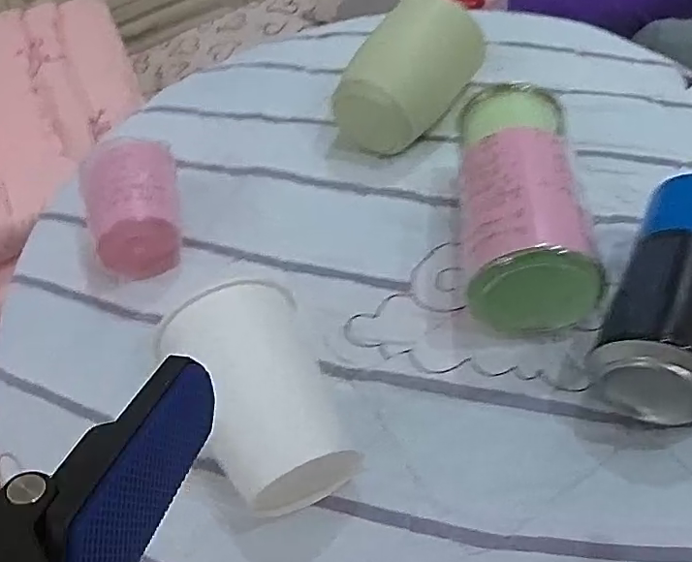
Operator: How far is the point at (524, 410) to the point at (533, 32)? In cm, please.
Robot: Around 34.4 cm
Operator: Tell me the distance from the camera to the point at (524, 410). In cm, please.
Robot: Around 26.2 cm
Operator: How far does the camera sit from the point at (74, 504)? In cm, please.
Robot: Around 7.6 cm
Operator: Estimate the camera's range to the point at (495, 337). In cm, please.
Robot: Around 29.0 cm
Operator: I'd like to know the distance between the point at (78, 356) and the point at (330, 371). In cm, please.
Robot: Around 15.4 cm
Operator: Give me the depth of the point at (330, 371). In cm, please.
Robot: Around 29.6 cm
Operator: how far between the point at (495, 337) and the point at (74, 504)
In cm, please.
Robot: Around 24.2 cm
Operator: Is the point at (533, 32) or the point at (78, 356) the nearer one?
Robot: The point at (78, 356)
